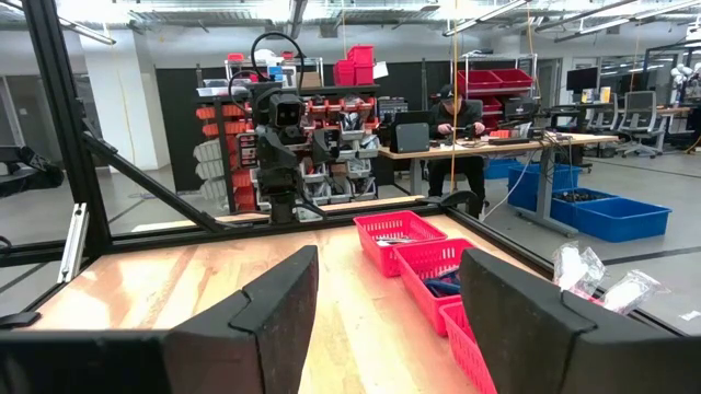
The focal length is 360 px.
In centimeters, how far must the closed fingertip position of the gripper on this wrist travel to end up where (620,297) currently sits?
30.8

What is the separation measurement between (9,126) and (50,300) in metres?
5.557

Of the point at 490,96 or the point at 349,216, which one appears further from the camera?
the point at 490,96

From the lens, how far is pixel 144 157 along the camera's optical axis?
4857 mm

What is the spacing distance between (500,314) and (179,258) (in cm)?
66.6

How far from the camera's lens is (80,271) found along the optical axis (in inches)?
24.05

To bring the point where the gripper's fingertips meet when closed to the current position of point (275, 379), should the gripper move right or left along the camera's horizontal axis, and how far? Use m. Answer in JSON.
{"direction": "left", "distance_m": 0.025}

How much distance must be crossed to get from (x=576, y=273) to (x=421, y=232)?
27.7cm

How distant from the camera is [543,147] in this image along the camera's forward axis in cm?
254.3

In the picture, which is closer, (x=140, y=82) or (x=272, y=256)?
(x=272, y=256)

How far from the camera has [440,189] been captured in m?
2.879

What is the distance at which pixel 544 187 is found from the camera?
2.956 metres

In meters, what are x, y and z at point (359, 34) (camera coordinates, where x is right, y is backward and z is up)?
(0.097, -4.897, 2.285)

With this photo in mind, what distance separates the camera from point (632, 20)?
4.840 metres

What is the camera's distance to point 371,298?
1.576ft

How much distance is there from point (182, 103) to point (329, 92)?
2.166 metres

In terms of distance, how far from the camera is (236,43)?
15.833 feet

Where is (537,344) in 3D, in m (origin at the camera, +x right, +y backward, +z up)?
(0.035, -0.067, -0.028)

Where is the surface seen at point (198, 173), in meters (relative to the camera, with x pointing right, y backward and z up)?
(-1.211, -2.771, 0.198)

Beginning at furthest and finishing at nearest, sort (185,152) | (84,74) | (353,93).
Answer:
(84,74) → (185,152) → (353,93)

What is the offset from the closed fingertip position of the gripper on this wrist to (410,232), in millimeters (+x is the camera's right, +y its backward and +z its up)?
(94, -537, -43)

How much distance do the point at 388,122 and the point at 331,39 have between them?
2973 millimetres

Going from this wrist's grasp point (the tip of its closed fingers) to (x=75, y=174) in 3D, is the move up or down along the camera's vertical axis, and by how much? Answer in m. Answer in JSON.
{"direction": "up", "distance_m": 0.063}

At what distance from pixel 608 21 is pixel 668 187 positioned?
2649 mm

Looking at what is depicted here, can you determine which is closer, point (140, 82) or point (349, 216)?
point (349, 216)

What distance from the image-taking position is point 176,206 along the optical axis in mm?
695

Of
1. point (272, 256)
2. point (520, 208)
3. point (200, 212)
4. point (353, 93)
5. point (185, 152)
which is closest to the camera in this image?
point (272, 256)
